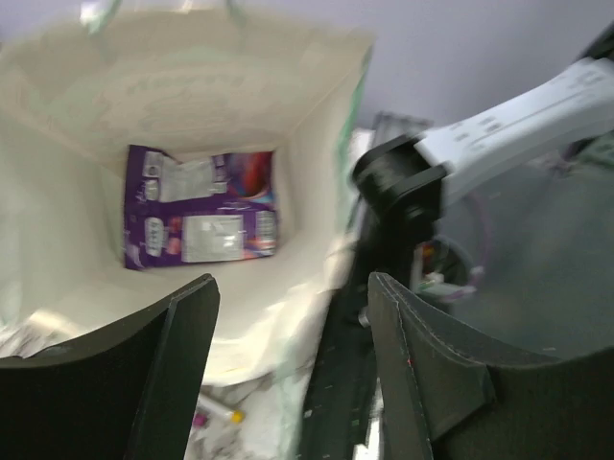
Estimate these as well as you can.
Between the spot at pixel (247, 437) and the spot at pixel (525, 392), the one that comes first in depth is the spot at pixel (525, 392).
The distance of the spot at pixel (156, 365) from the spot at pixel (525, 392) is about 8 centimeters.
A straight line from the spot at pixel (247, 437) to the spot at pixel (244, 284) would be 15 centimeters long.
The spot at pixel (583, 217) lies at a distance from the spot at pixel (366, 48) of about 44 centimeters.
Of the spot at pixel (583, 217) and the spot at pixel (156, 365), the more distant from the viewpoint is the spot at pixel (583, 217).
